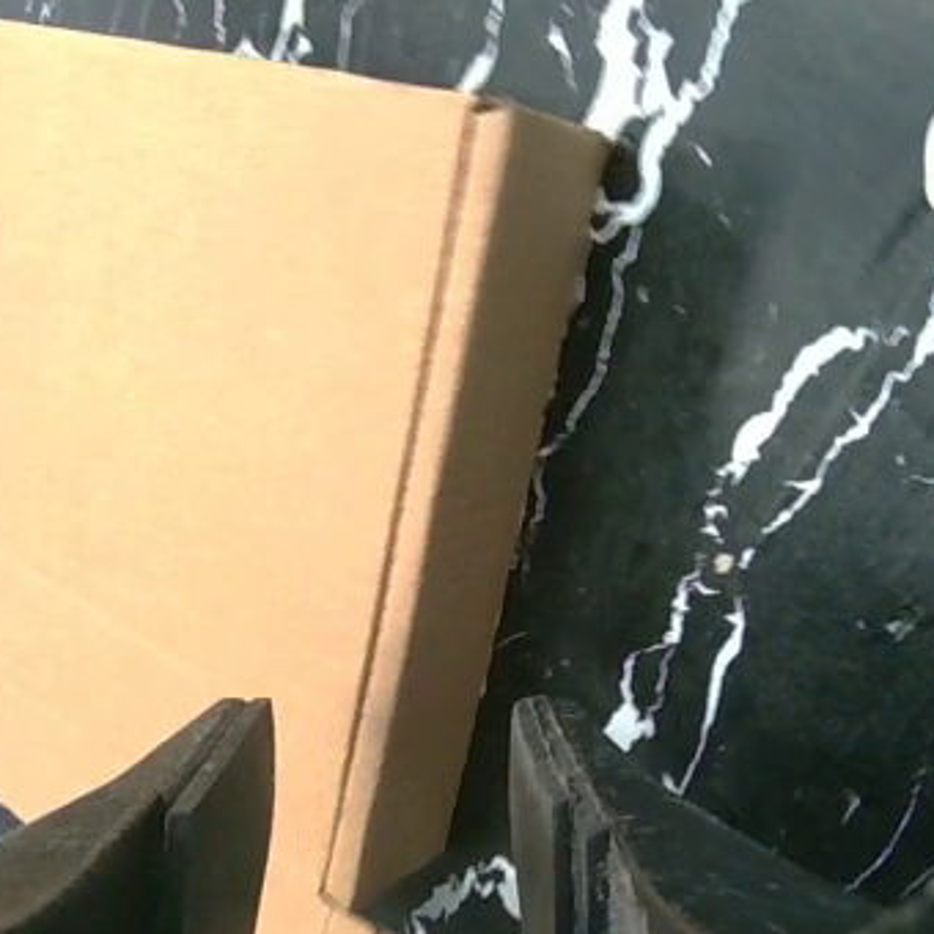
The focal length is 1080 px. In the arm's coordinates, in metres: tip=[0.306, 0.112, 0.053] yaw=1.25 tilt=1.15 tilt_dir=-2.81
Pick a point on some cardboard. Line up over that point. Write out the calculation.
Cardboard: pixel (163, 429)
Spot straight below the gripper: (599, 691)
Error right in the image ≈ -0.062 m
Error up in the image ≈ 0.044 m
Image right, in the arm's axes = (cos(yaw), sin(yaw)) = (cos(1.25), sin(1.25)) = (0.315, 0.949)
Image up, in the arm's axes = (-sin(yaw), cos(yaw)) = (-0.949, 0.315)
Move = error right × image right + error up × image up = -0.062 × (0.315, 0.949) + 0.044 × (-0.949, 0.315) = (-0.061, -0.045) m
Target = tip + move = (0.306, 0.112) + (-0.061, -0.045) = (0.245, 0.067) m
Length of the move = √((-0.061)² + (-0.045)²) = 0.076 m
Already lined up (within 0.02 m)? 0.076 ≥ 0.02, so no
